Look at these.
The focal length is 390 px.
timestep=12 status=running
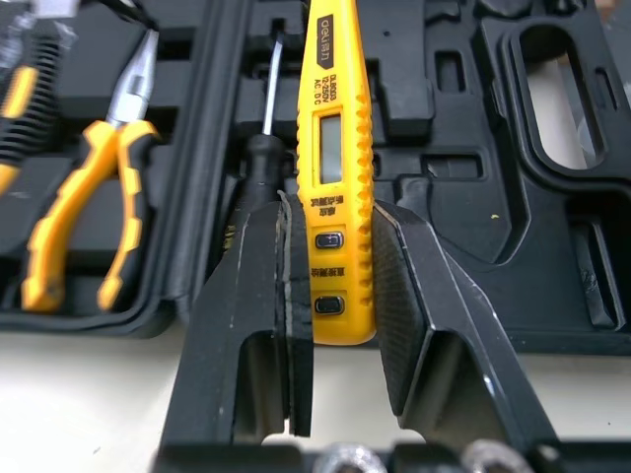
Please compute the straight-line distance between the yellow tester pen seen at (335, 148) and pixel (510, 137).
4.4 inches
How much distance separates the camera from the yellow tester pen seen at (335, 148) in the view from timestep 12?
3.8 inches
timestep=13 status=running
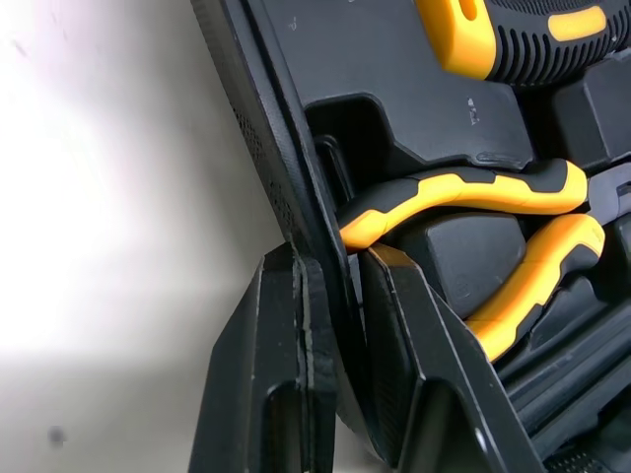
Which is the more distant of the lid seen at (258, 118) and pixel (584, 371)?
pixel (584, 371)
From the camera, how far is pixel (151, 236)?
3.8 inches
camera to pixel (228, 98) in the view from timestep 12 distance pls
7.6 inches
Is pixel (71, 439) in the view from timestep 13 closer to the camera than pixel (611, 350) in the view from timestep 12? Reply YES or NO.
YES
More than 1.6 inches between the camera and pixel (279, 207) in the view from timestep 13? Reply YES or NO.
YES
